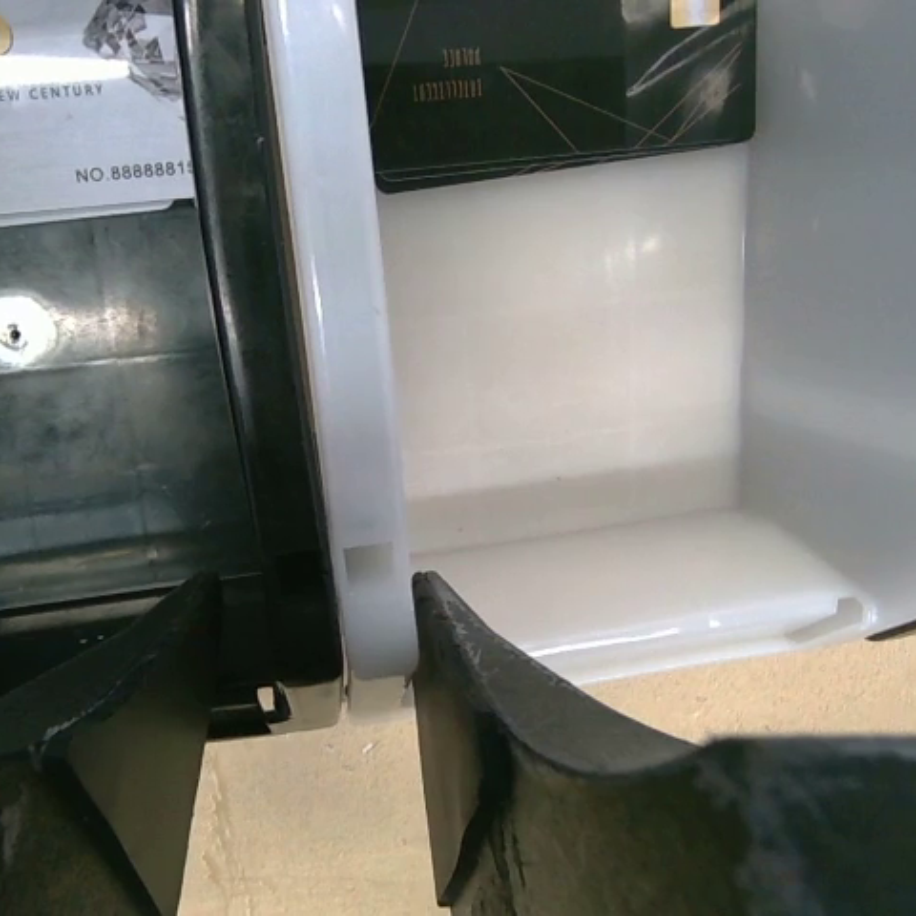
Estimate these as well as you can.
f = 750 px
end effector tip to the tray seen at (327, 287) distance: 2.8 inches
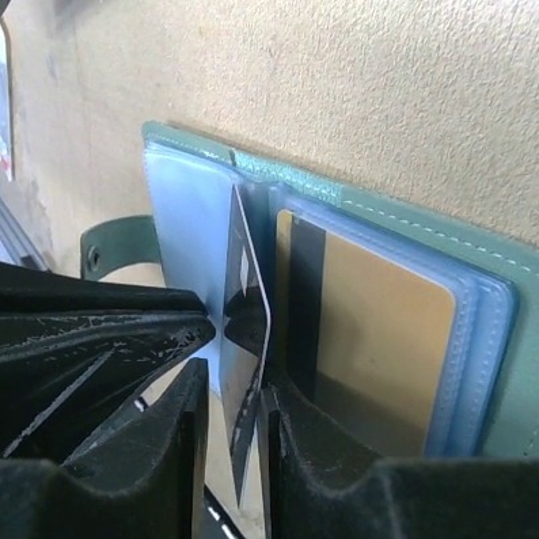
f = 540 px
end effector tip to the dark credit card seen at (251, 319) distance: 0.6 inches
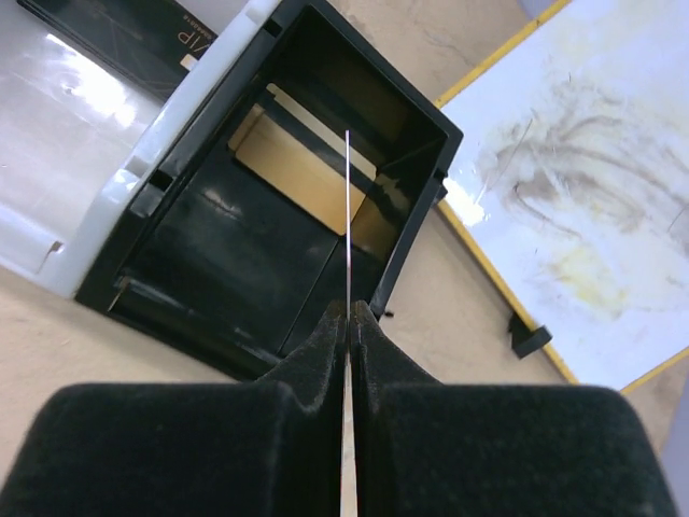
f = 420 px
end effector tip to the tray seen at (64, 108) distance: 7.5 inches
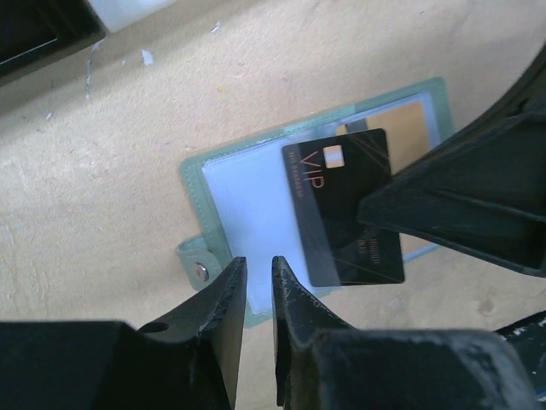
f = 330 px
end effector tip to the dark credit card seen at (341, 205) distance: 2.4 inches
